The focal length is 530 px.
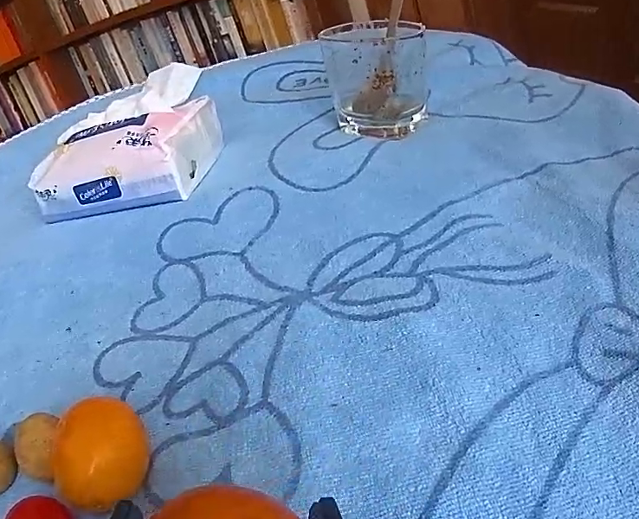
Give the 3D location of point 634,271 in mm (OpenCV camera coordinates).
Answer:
(141, -3, 209)

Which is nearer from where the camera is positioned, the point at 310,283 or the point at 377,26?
the point at 310,283

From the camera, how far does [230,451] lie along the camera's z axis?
0.183 meters

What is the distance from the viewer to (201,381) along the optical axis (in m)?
0.214

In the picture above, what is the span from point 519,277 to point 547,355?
46 mm

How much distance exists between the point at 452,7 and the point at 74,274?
121.9 cm

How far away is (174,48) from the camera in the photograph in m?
1.328

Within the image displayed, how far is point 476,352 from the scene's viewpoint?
201mm

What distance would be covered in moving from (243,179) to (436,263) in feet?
0.500

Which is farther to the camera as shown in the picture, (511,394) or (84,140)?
(84,140)

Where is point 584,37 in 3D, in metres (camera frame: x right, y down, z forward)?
(0.659, -0.571, 1.114)

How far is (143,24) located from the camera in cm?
130.2

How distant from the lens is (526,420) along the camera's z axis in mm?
171

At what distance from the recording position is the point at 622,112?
0.307m

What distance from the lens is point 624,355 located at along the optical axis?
18.0cm

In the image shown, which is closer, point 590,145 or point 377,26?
point 590,145

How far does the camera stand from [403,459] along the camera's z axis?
0.554 ft

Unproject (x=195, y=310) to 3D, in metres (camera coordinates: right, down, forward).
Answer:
(-0.060, 0.024, 0.253)

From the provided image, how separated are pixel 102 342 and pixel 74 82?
4.915 feet

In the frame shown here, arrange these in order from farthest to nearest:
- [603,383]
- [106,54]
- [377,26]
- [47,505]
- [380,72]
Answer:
[106,54]
[377,26]
[380,72]
[603,383]
[47,505]

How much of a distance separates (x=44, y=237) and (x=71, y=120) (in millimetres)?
208

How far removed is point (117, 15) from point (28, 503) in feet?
4.666

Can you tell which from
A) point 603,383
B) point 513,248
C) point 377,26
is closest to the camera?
point 603,383
